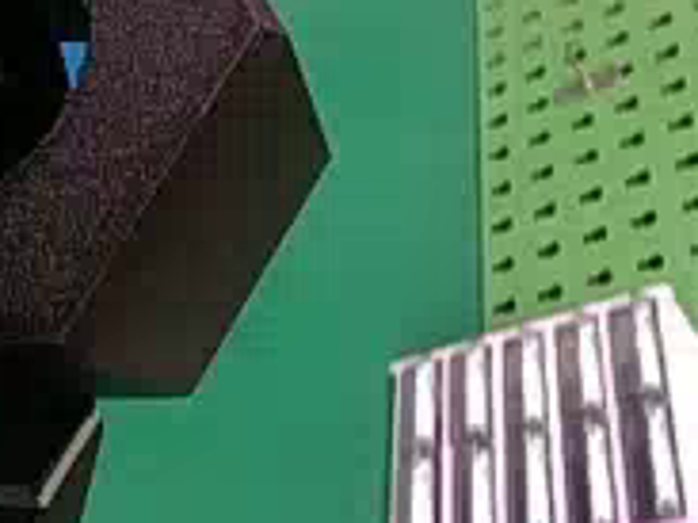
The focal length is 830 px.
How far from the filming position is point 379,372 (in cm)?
62.5

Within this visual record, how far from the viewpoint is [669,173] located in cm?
76.1

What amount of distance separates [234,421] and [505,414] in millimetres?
184

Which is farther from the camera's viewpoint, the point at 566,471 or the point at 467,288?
the point at 467,288

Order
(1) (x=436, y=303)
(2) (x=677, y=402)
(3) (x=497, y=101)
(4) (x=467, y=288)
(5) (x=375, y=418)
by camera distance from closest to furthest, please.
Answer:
1. (2) (x=677, y=402)
2. (5) (x=375, y=418)
3. (1) (x=436, y=303)
4. (4) (x=467, y=288)
5. (3) (x=497, y=101)

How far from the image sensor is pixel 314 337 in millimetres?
572

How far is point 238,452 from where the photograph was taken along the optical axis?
480mm

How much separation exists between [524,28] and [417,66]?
0.217 metres

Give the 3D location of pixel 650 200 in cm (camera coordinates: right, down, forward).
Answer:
(28.6, -5.9, 75.8)

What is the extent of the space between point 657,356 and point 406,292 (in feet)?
0.818

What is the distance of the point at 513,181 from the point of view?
2.897 ft

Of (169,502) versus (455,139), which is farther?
(455,139)

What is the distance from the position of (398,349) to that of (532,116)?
0.384 m

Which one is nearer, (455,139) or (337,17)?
(337,17)

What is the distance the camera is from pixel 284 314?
0.555 m

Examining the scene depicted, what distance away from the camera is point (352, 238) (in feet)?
2.143

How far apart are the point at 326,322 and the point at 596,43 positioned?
1.715 feet

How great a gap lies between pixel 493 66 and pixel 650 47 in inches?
7.94

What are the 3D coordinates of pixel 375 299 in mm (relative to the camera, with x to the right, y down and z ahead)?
(23, 31, 654)

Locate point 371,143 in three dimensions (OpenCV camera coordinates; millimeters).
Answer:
(23, -101, 730)

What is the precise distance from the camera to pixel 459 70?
0.963 meters

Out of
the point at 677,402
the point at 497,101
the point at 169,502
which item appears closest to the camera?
the point at 169,502

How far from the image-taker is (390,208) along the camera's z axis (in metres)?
0.720
